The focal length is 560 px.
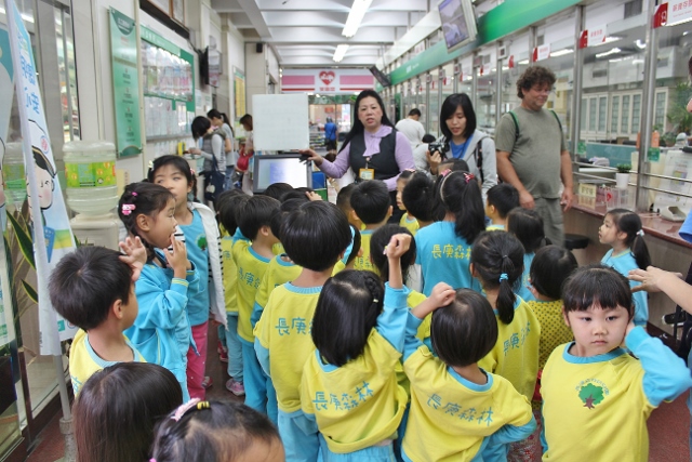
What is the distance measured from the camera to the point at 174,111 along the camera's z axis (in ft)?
21.6

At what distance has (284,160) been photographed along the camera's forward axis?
15.5 feet

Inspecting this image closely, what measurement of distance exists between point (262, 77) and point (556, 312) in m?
13.0

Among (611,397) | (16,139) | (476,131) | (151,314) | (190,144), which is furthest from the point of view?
(190,144)

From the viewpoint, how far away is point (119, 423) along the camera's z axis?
3.40 ft

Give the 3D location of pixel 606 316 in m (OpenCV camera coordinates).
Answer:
(0.69, 0.23, 1.49)

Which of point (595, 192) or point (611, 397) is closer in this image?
point (611, 397)

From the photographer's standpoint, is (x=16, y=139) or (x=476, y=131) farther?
(x=476, y=131)

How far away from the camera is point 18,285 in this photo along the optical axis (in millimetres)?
2541

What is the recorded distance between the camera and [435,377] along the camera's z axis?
1.49m

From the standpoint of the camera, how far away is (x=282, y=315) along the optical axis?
1842 mm

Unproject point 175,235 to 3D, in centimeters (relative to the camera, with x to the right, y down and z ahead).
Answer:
(-69, 2, 229)

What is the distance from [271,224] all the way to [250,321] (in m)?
0.49

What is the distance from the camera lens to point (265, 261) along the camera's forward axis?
2621mm

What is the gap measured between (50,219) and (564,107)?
467cm

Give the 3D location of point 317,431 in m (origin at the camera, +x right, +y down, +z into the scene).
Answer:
(-0.10, 0.69, 1.93)

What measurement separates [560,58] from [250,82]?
1002 centimetres

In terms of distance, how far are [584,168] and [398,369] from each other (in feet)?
12.6

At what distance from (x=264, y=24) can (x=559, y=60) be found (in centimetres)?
758

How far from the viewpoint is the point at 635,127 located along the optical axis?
14.1ft

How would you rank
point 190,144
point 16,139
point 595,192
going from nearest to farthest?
point 16,139 → point 595,192 → point 190,144

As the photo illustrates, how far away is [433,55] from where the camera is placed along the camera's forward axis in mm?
10352
